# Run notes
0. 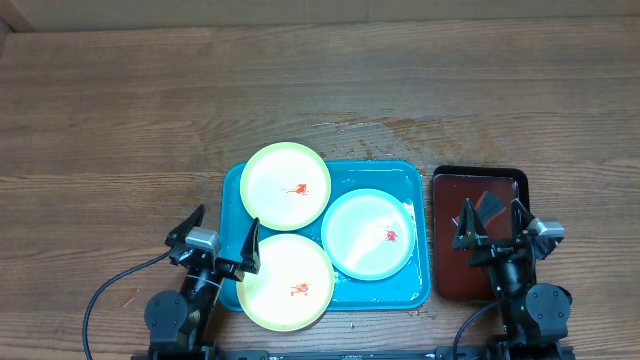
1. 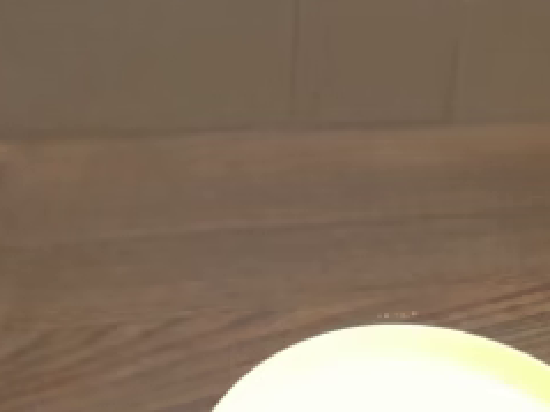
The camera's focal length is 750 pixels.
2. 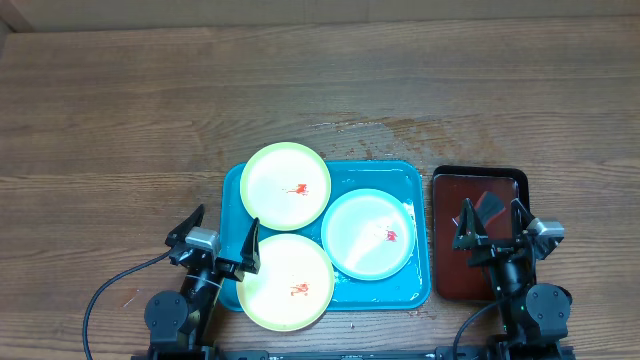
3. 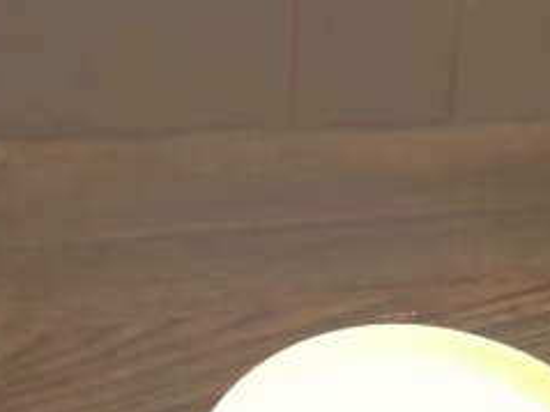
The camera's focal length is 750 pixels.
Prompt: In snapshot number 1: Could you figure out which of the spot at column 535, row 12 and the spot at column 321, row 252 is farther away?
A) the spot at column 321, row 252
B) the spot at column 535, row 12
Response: B) the spot at column 535, row 12

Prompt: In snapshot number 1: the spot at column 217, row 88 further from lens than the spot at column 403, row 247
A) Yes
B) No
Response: A) Yes

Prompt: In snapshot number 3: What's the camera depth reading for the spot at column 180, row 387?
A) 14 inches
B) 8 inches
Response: A) 14 inches

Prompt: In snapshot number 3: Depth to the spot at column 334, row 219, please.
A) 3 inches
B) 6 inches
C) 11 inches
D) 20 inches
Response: D) 20 inches

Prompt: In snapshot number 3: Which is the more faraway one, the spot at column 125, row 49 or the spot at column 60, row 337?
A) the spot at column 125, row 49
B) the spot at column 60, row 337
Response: A) the spot at column 125, row 49

